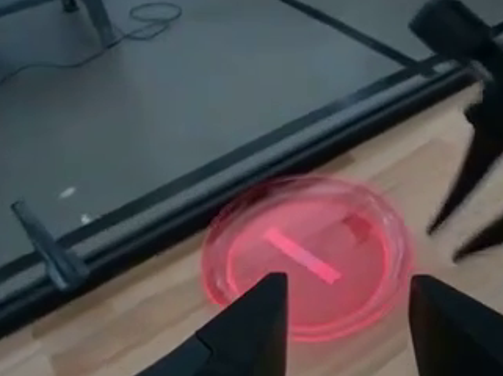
**Question:** Report the distance the pink plate located at [345, 296] lies ahead of the fingertips along the gripper's heading.
**Answer:** 22.4 centimeters

**Question:** Verify: TCP axis passes within 5 centimeters of the pink plate located at [345, 296]. Answer yes or no.
**Answer:** no

